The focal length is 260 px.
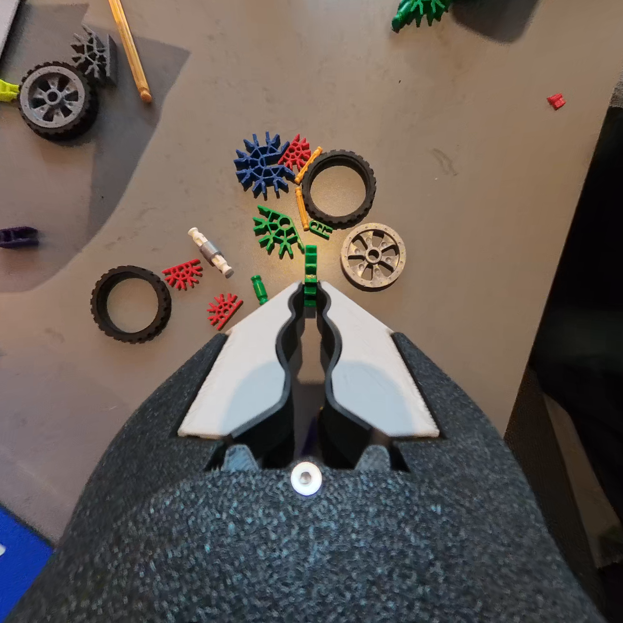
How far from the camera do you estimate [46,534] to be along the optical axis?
5.99 inches

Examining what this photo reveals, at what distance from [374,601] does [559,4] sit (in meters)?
0.309

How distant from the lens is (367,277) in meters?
0.160

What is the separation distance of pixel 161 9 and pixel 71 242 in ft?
0.521

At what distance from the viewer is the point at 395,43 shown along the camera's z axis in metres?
0.166

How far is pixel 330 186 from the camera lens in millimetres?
162

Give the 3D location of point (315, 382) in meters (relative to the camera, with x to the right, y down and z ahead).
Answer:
(0.002, 0.043, 0.157)

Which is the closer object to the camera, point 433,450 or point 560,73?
point 433,450

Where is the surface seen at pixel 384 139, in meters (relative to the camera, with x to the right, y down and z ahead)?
(0.046, -0.108, 0.164)

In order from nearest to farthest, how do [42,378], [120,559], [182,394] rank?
[120,559] → [182,394] → [42,378]

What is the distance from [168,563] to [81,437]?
0.165m

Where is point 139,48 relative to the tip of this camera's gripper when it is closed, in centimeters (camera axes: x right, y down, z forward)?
(-10.9, -15.1, 1.4)

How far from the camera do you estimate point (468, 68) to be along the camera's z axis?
165mm

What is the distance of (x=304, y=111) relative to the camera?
0.164 meters

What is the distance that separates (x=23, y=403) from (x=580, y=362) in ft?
1.250

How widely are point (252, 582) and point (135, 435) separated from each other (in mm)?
42

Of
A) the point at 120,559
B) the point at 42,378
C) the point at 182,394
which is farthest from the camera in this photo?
the point at 42,378

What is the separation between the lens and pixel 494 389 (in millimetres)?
157

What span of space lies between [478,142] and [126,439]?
0.225 m

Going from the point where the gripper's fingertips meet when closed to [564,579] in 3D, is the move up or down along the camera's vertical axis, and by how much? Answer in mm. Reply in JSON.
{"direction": "down", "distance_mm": 59}

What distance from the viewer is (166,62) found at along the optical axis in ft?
0.542

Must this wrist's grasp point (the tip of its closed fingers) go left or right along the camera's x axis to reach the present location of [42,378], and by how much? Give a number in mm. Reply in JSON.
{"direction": "left", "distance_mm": 161}

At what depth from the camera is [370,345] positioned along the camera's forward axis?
0.295ft

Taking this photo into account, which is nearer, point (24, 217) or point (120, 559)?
point (120, 559)

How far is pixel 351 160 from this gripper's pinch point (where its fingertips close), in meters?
0.080

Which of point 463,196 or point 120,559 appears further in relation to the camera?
point 463,196

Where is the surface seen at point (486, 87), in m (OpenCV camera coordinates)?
(0.111, -0.141, 0.165)
